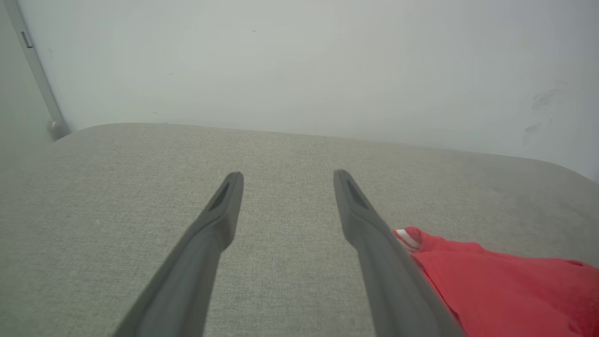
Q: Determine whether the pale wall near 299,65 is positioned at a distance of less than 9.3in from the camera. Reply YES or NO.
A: NO
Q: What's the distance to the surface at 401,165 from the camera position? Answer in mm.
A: About 384mm.
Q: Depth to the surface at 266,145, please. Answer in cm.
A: Approximately 39.7cm.
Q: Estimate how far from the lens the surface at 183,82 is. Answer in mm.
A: Maybe 590mm.
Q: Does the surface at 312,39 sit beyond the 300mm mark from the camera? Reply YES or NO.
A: YES
